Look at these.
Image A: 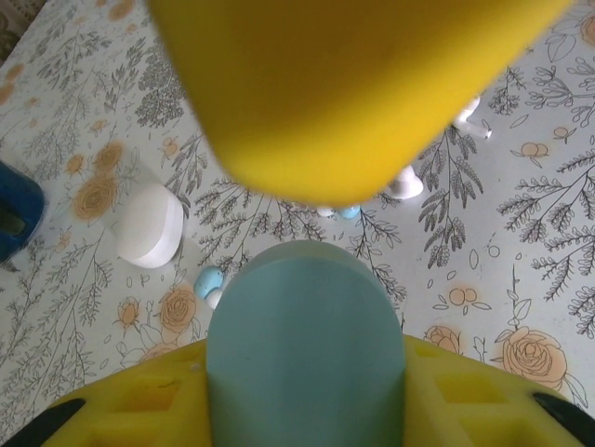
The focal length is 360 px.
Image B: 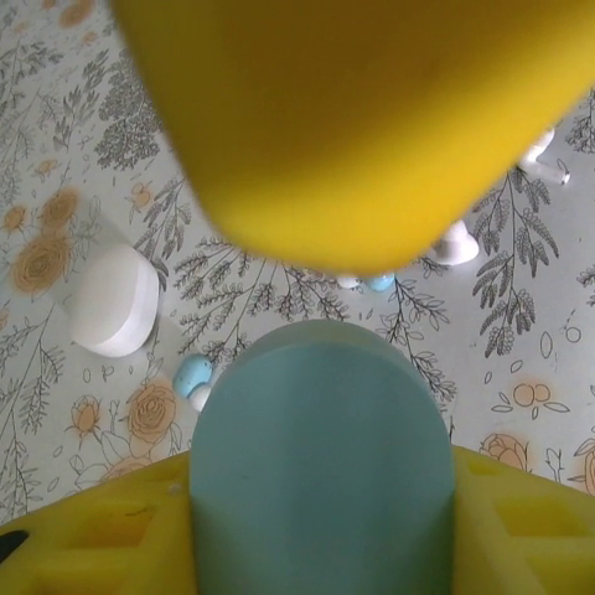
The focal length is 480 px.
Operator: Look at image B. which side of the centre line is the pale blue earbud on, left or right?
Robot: left
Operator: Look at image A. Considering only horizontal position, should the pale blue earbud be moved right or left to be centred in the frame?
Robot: right
